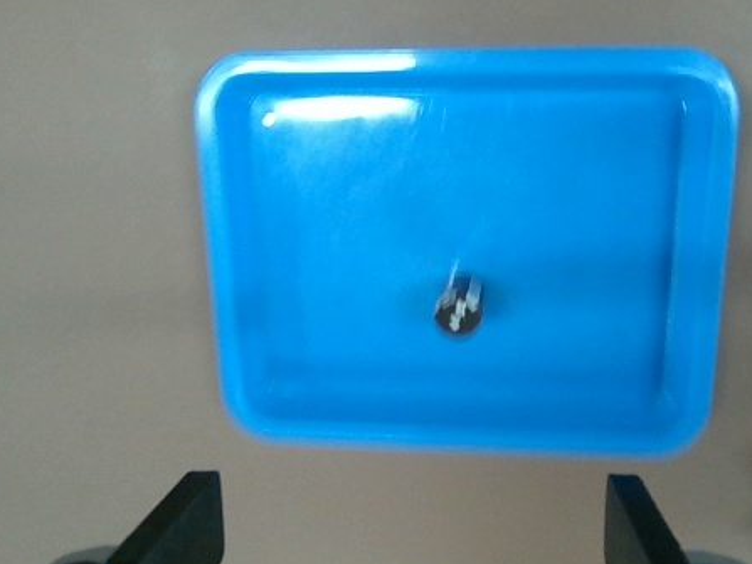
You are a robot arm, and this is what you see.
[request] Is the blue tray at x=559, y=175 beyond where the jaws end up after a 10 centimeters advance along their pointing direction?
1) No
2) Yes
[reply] 2
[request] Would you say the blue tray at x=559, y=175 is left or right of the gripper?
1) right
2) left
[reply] 1
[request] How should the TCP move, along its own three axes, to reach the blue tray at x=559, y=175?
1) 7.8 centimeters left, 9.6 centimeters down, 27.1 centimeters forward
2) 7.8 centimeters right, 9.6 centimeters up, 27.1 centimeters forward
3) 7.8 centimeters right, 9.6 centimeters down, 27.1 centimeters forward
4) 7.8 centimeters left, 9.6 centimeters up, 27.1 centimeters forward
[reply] 2
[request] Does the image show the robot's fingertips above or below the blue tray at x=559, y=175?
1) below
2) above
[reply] 1
